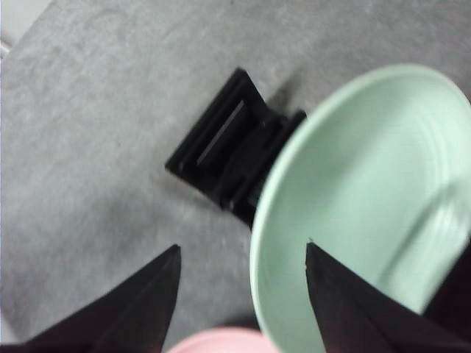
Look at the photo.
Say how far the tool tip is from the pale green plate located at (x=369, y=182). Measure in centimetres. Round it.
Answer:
Approx. 15 cm
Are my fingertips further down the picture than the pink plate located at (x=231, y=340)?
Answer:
No
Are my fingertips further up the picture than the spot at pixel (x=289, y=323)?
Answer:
Yes
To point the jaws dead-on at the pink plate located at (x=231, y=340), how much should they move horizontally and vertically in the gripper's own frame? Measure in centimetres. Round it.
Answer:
Left 1 cm, down 16 cm
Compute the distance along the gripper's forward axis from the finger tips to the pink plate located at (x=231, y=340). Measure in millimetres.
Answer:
Approx. 112 mm
